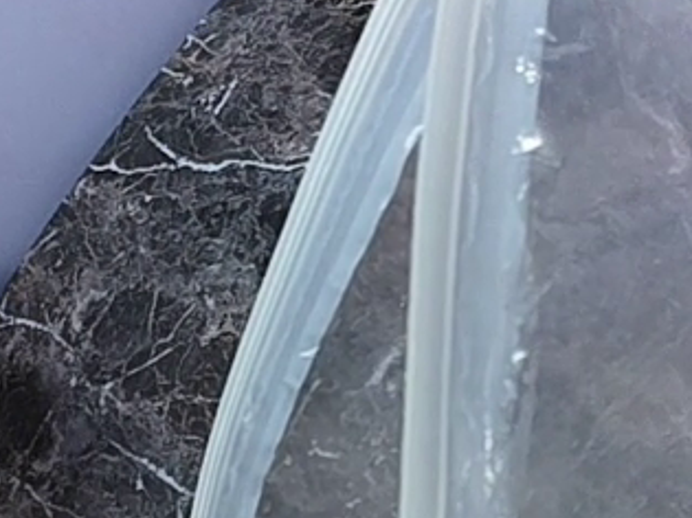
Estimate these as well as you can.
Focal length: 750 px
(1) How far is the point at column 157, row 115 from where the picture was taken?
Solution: About 67.4 cm.
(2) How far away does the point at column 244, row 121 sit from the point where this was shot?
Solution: About 59.4 cm.
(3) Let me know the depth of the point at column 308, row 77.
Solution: About 58.2 cm.
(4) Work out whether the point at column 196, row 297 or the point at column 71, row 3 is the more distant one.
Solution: The point at column 71, row 3.
